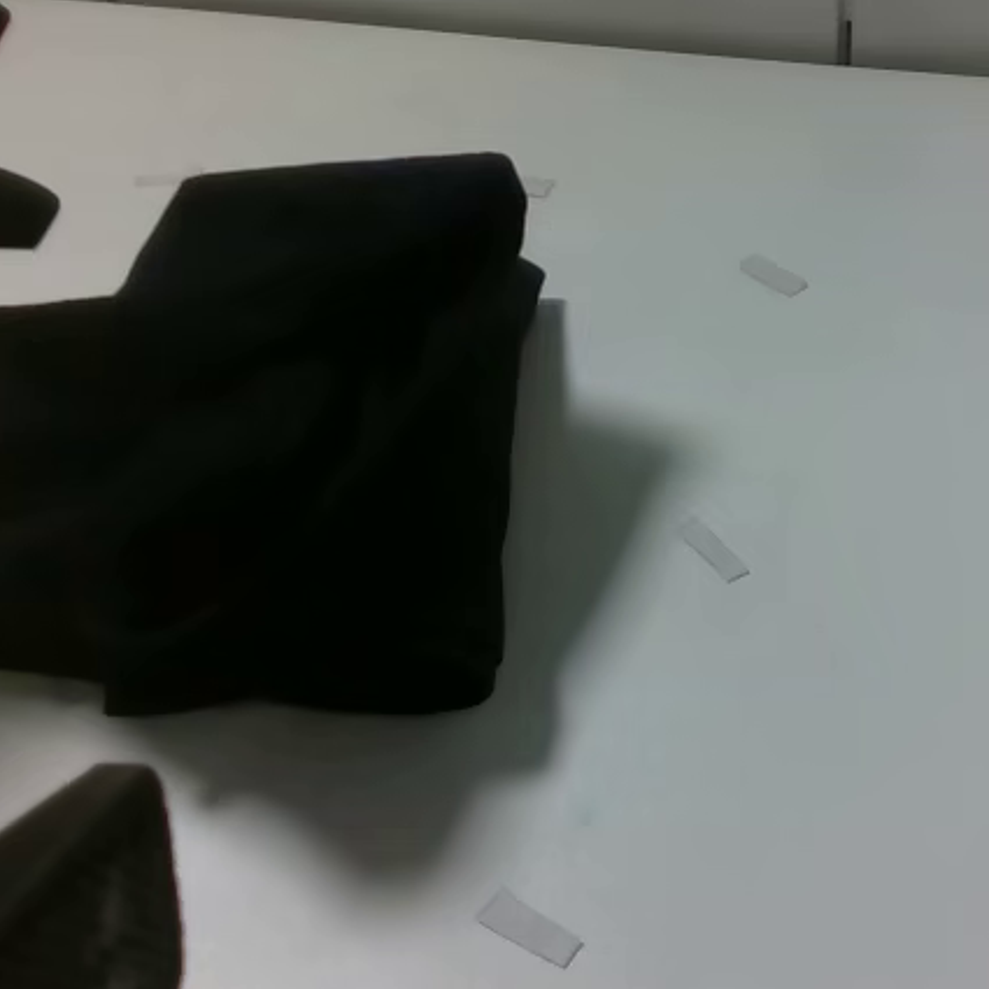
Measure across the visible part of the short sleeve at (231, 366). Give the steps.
Actual size: about 17.3 cm
Opposite edges: (230, 172), (234, 701)
Size in the image = sqrt((234 - 230)^2 + (701 - 172)^2) = 529 px
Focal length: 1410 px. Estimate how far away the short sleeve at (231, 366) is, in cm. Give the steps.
Distance from the camera = focal length * actual size / size in the image = 1410 * 17.3 / 529 = 46.1 cm
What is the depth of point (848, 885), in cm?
41.0
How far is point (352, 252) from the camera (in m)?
0.445
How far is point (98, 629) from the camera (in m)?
0.434
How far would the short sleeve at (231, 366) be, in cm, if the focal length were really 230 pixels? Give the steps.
Distance from the camera = focal length * actual size / size in the image = 230 * 17.3 / 529 = 7.5 cm
